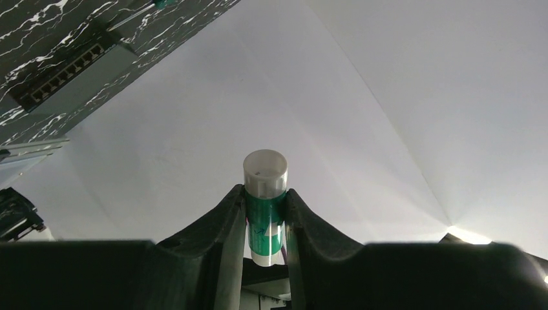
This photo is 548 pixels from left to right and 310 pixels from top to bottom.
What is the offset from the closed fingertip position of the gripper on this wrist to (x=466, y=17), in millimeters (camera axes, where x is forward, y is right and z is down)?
(288, 316, -240)

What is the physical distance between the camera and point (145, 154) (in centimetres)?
73.6

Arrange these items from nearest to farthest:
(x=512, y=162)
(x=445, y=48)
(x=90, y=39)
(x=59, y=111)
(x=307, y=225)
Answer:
1. (x=307, y=225)
2. (x=90, y=39)
3. (x=59, y=111)
4. (x=445, y=48)
5. (x=512, y=162)

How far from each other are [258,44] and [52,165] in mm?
616

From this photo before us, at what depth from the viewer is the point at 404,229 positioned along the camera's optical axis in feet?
2.991

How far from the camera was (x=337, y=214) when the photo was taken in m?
0.860

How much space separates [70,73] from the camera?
386mm

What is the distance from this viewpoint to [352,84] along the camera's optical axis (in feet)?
2.661

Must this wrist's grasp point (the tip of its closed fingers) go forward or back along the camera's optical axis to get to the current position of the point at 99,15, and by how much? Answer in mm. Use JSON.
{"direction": "forward", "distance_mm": 197}

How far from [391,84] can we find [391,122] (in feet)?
0.512

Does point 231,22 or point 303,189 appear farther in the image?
point 303,189

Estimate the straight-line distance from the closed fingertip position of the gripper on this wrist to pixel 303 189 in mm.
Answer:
692

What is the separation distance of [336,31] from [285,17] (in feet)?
0.463

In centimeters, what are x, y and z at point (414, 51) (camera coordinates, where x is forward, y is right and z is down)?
(58.0, 30.4, -22.3)

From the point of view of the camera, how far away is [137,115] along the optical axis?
2.356 feet

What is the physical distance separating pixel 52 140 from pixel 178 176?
0.295 m

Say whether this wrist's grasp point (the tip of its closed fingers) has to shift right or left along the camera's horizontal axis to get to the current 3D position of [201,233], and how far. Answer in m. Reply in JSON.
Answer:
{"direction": "left", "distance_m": 0.018}

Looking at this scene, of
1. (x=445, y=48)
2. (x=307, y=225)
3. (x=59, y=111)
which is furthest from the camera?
(x=445, y=48)

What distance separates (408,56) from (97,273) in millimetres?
697

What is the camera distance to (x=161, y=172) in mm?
750

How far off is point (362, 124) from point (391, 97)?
0.368 ft

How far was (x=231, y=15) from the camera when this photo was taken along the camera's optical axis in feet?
2.373

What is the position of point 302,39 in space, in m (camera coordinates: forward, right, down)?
(0.767, 0.093, -0.326)

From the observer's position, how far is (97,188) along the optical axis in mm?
729

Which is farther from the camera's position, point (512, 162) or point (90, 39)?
point (512, 162)

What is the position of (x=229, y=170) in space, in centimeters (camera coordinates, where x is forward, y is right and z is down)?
(78.3, -11.0, 3.7)
